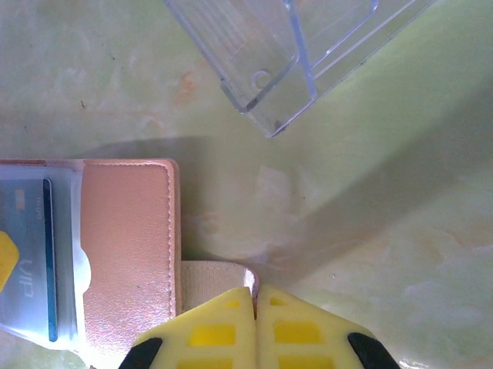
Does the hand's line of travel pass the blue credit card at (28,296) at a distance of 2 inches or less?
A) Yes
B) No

B

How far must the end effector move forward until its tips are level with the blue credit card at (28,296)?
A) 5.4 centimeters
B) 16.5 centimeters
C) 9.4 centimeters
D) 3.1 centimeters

A

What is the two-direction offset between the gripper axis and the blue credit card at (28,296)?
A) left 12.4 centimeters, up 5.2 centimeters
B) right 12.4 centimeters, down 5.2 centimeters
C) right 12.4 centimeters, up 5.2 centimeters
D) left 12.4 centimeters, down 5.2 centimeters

D

